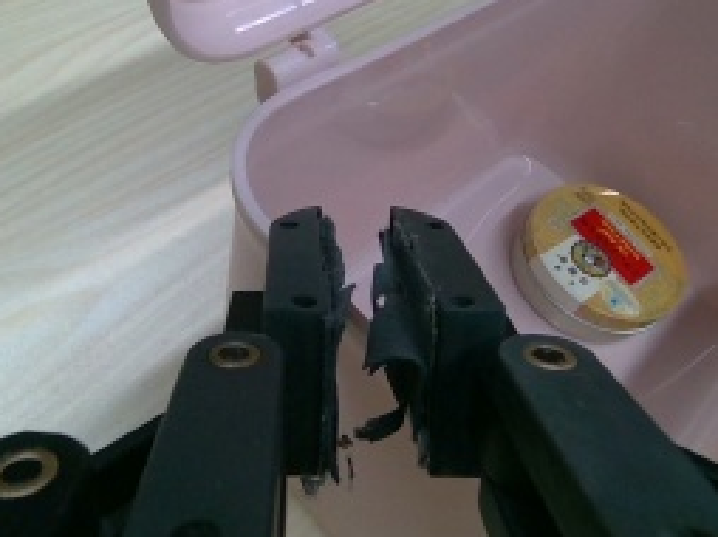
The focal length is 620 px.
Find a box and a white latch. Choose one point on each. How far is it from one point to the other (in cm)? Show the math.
Box: at (657, 74), depth: about 25.2 cm
White latch: at (312, 55), depth: about 13.6 cm
Difference across the image: about 14.6 cm
Depth difference = 25.2 - 13.6 = 11.6 cm
Straight-line distance = sqrt(difference across the image^2 + depth difference^2) = sqrt(14.6^2 + 11.6^2) = 18.6 cm
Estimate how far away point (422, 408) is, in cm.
8.1
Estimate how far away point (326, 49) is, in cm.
13.6
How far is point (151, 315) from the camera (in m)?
0.24
